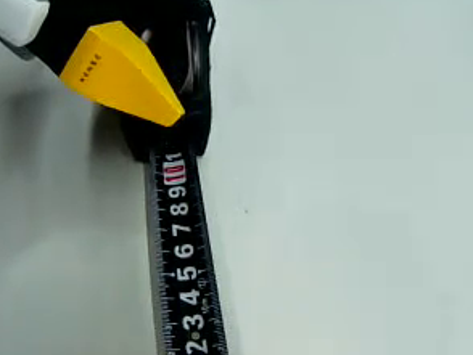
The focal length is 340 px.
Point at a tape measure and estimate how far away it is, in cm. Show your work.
Pixel: (189, 318)
Edges: (153, 282), (212, 272)
Size in the image = sqrt((212 - 153)^2 + (282 - 272)^2) = 60 px
Actual size ≈ 2.4 cm
Distance from the camera = focal length * actual size / size in the image = 340 * 2.4 / 60 = 13.6 cm
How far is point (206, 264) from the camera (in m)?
0.138
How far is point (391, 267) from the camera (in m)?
0.145
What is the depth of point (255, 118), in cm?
18.9
